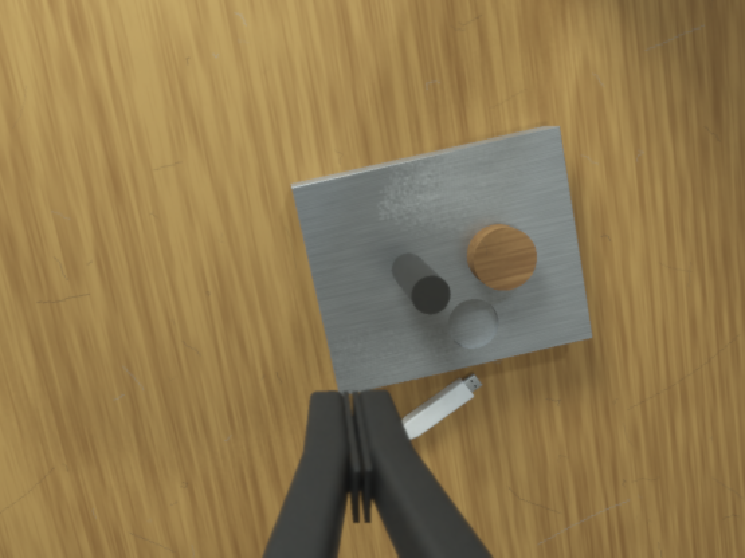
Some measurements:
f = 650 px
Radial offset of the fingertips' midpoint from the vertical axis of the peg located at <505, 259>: 8.7 centimeters
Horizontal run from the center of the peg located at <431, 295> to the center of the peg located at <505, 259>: 4.4 centimeters
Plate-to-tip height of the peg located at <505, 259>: 1.1 centimeters
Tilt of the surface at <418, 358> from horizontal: 0 degrees
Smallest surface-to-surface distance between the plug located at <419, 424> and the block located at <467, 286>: 1.1 centimeters
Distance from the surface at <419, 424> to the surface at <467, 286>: 8.0 centimeters
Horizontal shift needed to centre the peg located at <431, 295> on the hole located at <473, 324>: 4.3 centimeters
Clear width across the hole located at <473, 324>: 2.5 centimeters
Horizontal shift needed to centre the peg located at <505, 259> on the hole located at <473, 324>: 3.6 centimeters
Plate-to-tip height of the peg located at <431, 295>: 4.9 centimeters
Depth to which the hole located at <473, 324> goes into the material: 0.4 centimeters
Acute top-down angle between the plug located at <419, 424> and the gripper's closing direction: 36 degrees
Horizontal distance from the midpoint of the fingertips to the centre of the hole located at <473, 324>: 8.2 centimeters
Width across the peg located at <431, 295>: 1.6 centimeters
